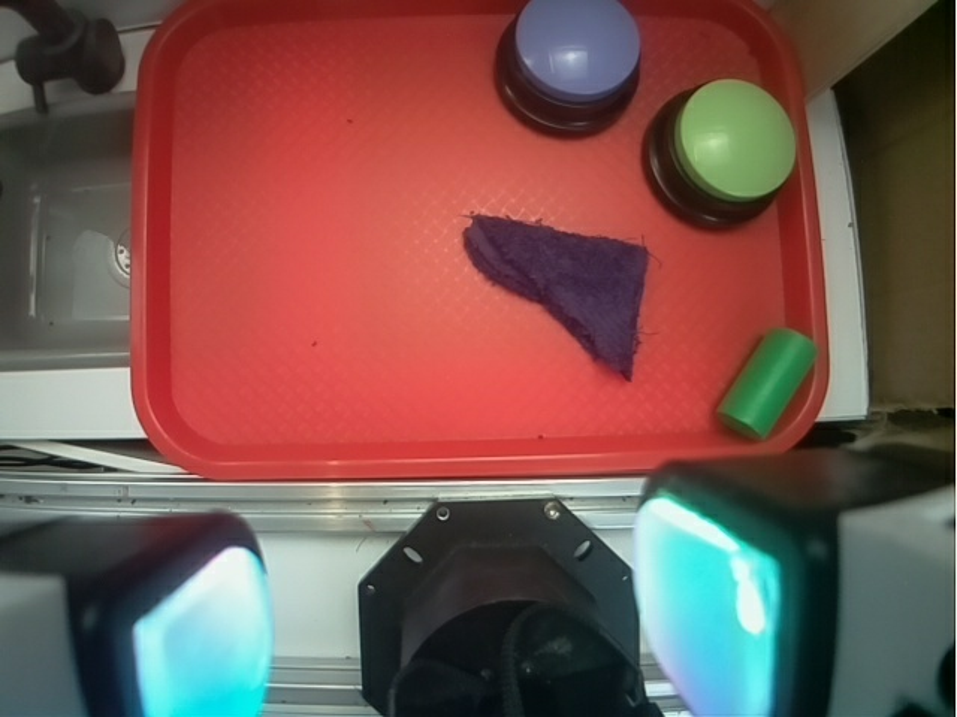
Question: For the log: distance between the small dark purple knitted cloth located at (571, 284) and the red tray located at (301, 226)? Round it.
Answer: roughly 16 cm

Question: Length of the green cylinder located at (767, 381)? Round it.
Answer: roughly 7 cm

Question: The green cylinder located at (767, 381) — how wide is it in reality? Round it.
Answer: roughly 3 cm

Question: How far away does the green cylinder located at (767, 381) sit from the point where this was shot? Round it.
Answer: roughly 27 cm

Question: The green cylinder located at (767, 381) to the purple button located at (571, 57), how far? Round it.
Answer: roughly 21 cm

